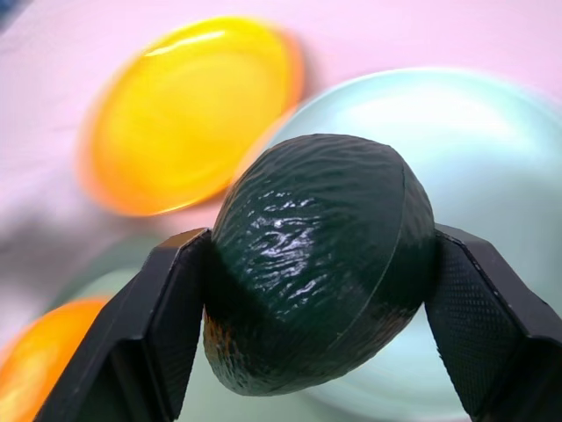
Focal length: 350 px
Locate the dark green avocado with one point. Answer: 320,256
